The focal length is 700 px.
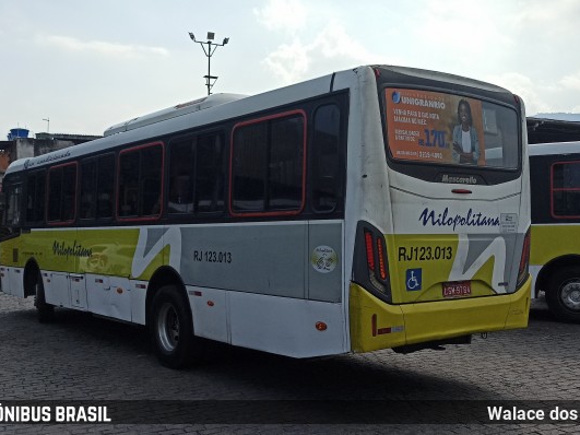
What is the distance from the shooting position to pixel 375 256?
6128 mm

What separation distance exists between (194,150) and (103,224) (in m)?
2.80

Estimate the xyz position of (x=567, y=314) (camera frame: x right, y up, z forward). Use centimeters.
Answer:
(492, -171, 1229)

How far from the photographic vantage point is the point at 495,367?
8.64 metres

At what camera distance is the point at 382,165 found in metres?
6.23

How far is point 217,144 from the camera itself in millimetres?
8123

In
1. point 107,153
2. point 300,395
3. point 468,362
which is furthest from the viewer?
point 107,153

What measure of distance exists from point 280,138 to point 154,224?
9.40 ft

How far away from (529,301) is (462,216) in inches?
57.6

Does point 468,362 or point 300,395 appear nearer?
point 300,395

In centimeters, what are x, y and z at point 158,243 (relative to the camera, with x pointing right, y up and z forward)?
(-171, -33, 909)

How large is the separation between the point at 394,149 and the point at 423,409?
254 centimetres

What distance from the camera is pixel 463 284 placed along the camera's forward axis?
22.4 ft

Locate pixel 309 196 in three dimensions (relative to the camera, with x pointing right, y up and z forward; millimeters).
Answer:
(188, 204, 6643)

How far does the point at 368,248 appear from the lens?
241 inches

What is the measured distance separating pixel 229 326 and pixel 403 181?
8.56 ft

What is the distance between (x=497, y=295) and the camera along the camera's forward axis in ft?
23.5

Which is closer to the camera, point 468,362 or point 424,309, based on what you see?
point 424,309

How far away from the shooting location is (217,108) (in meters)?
8.22

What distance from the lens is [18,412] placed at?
6.70 meters

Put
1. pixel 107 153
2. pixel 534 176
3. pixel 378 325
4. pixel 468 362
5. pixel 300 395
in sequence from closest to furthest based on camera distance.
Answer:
pixel 378 325
pixel 300 395
pixel 468 362
pixel 107 153
pixel 534 176

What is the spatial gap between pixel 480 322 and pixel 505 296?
20.5 inches

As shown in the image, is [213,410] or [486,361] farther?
[486,361]
